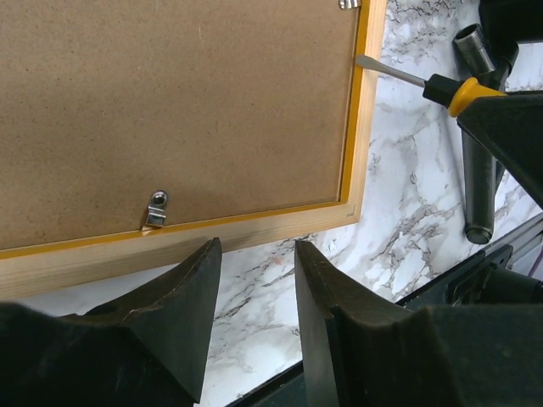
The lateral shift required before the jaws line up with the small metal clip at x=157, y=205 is 43 mm left.
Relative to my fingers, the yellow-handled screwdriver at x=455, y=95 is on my right.
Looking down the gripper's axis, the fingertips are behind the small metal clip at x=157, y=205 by 9 mm.
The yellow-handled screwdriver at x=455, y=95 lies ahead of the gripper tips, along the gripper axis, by 56 mm.
